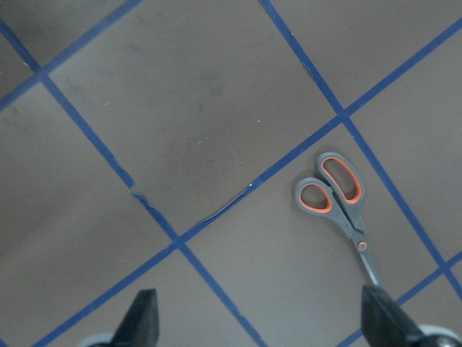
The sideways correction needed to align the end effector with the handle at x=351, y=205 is 0.13 m to the right.
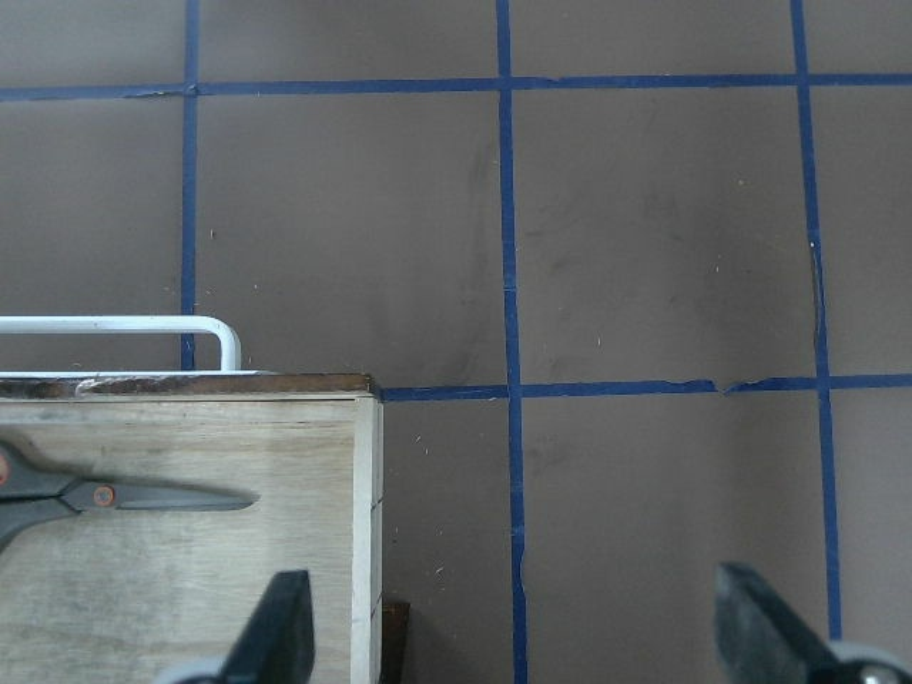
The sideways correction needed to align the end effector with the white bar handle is 0.25 m to the left.
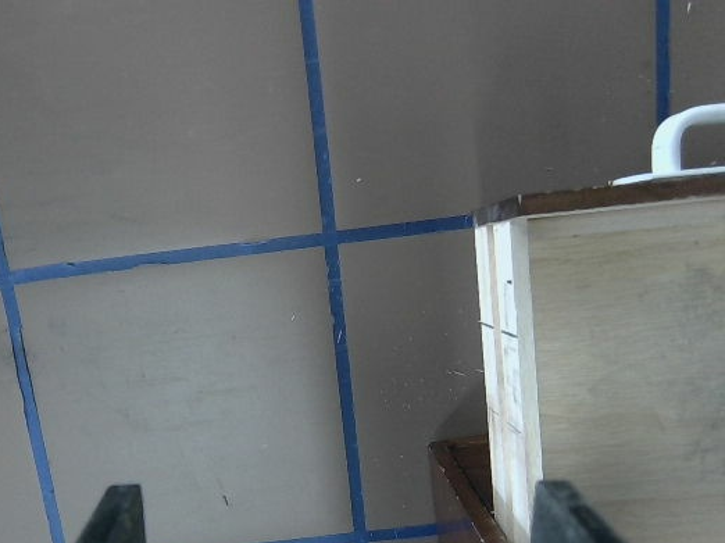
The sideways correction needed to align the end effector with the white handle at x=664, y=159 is 0.17 m to the right.
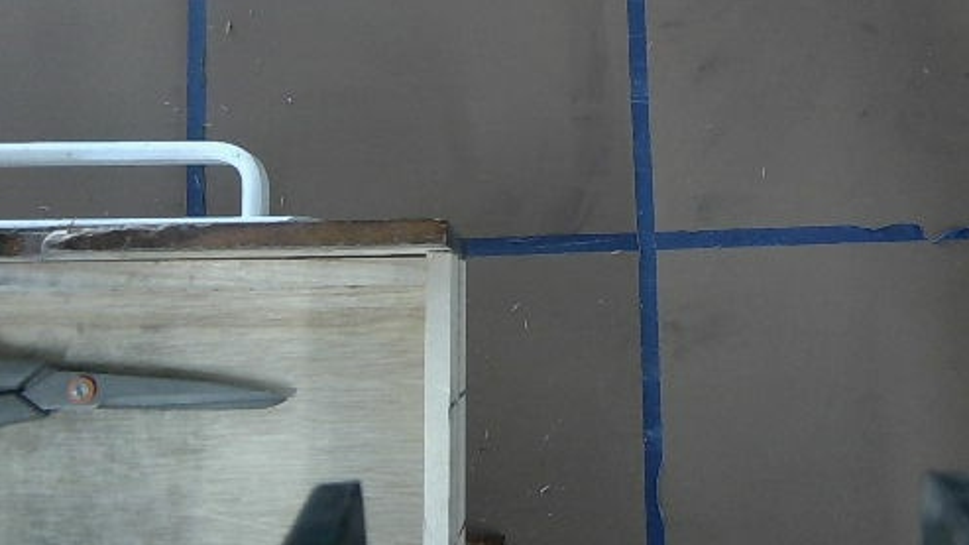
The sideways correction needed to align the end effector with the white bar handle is 0.22 m to the left.
